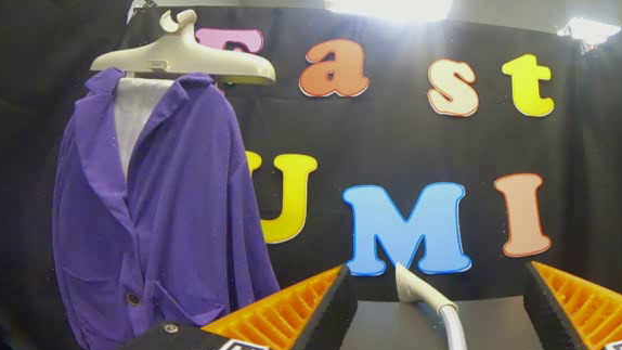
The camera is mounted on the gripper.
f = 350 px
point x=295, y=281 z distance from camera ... 97.6 cm.
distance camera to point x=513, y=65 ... 101.8 cm.
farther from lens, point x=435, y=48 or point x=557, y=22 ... Point x=557, y=22.
